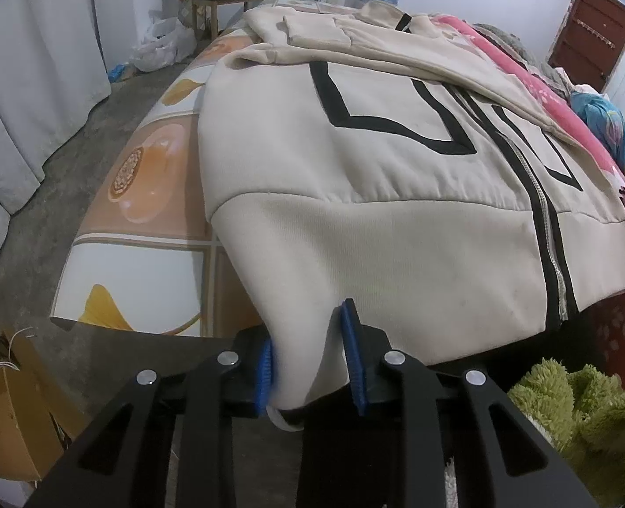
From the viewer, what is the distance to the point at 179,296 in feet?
0.358

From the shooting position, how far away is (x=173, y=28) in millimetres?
1074

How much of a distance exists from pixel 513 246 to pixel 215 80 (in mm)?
232

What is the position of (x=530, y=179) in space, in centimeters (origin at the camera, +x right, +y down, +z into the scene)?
(17.7, -5.7, 16.1)

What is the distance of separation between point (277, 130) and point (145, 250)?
9.4cm

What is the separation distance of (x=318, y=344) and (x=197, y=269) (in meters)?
0.063

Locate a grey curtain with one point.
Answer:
[23, 92]

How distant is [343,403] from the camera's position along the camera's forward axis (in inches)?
3.98

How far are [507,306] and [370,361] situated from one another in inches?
3.82

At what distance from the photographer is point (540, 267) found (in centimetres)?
13.0

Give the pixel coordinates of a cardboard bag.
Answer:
[5, 420]

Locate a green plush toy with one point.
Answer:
(587, 420)

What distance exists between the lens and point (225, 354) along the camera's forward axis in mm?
79

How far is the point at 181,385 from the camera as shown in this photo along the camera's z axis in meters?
0.066

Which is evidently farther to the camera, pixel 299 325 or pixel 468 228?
pixel 468 228

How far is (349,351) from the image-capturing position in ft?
0.286

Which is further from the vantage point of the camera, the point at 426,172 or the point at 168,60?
the point at 168,60

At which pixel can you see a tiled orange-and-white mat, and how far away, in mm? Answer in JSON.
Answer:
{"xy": [150, 207], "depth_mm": 121}

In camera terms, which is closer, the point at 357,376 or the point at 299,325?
the point at 357,376

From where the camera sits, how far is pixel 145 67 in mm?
1027

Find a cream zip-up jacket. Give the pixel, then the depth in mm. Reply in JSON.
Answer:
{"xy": [398, 172], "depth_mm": 133}

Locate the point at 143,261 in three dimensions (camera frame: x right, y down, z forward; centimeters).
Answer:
(-8.1, 0.4, 11.1)
